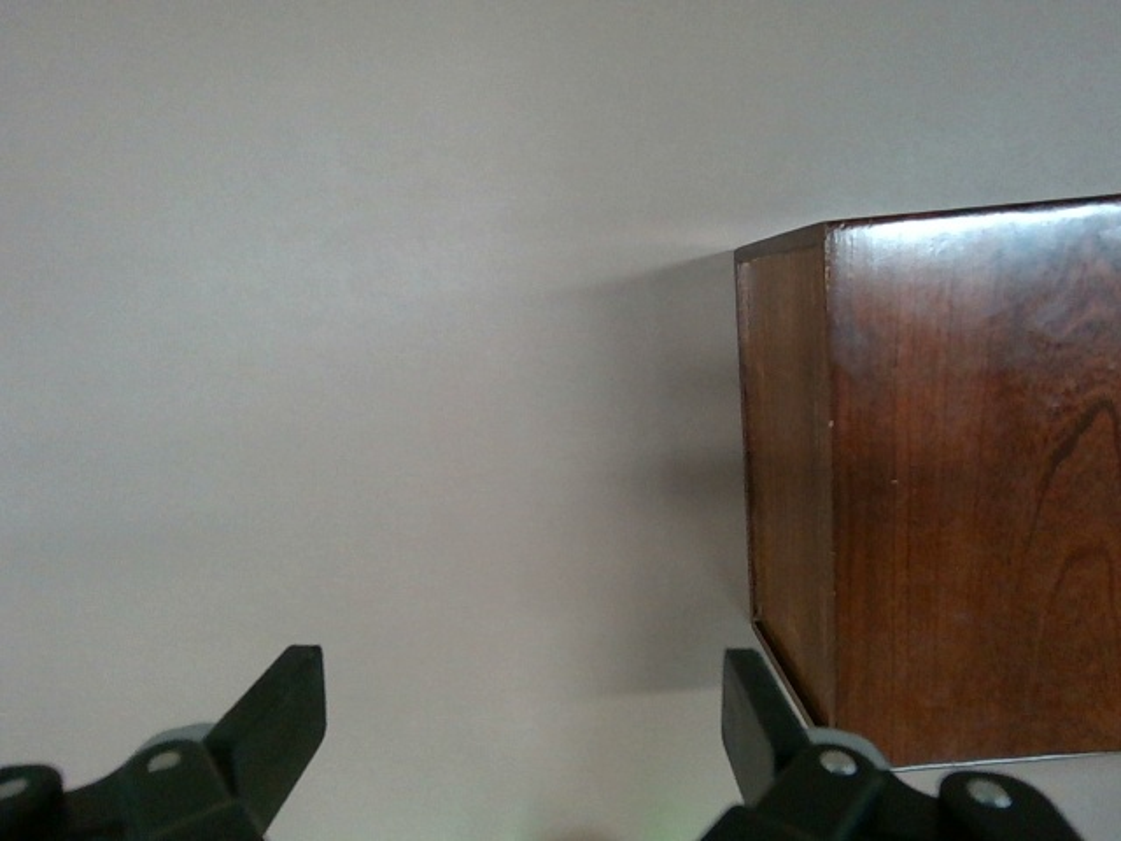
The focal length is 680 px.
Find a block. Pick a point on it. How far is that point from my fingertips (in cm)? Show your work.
Where the fingertips would meet: at (523, 684), depth ≈ 16.4 cm
Block: at (932, 354), depth ≈ 38.3 cm
Ahead = object depth − fingertip depth = 38.3 − 16.4 = 21.9 cm
Right of the fingertips ≈ 21.9 cm
Down from the fingertips ≈ -10.4 cm
Total distance = √(ahead² + right² + down²) = √(21.9² + 21.9² + (-10.4)²) = 32.7 cm
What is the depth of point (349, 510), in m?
0.63
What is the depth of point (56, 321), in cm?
59.9
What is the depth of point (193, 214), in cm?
58.2
